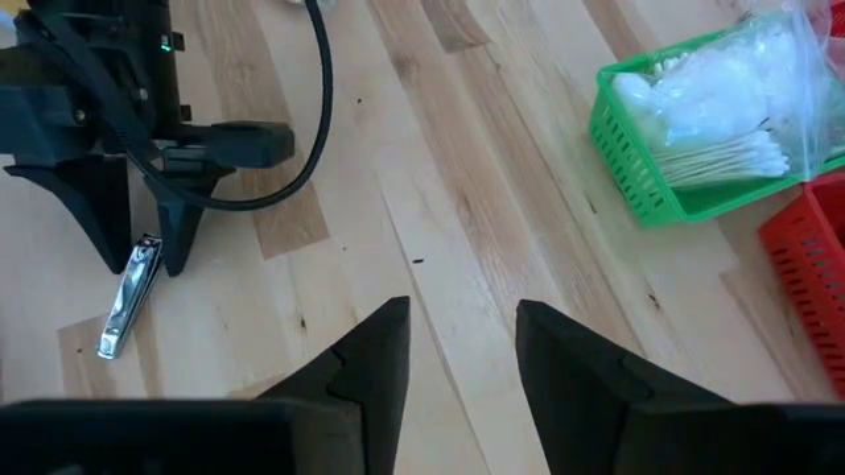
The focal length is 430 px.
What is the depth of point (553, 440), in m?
0.082
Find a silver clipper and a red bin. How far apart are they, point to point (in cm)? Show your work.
Silver clipper: pixel (145, 259), depth ≈ 27.0 cm
Red bin: pixel (802, 235), depth ≈ 26.5 cm
Offset in the image plane ≈ 41.2 cm
Depth offset = 27.0 − 26.5 = 0.5 cm
Straight-line distance = √(offset in the image plane² + depth offset²) = √(41.2² + 0.5²) = 41.2 cm
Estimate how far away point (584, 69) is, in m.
0.345
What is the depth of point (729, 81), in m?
0.242
